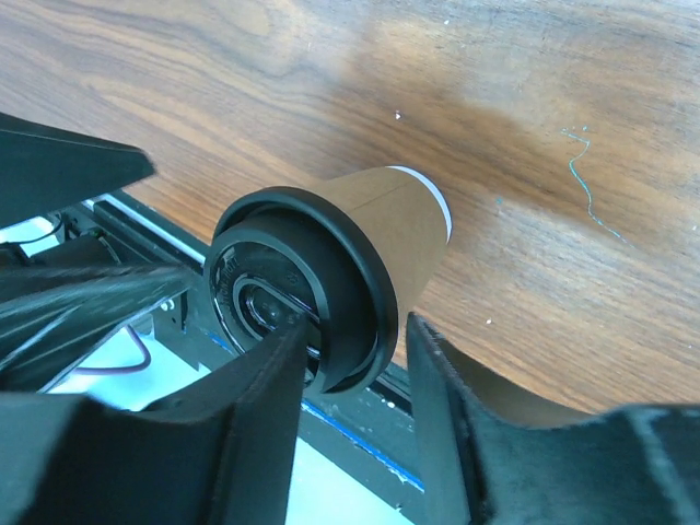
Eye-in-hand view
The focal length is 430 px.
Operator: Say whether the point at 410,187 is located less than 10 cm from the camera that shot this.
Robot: no
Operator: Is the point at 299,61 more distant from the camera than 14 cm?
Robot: yes
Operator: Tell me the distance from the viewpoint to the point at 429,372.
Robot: 9.4 cm
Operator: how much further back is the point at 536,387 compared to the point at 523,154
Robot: 5.1 cm
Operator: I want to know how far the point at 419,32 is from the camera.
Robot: 19.3 cm
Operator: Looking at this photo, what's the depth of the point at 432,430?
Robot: 9.0 cm
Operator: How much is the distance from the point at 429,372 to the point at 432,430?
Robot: 1.2 cm
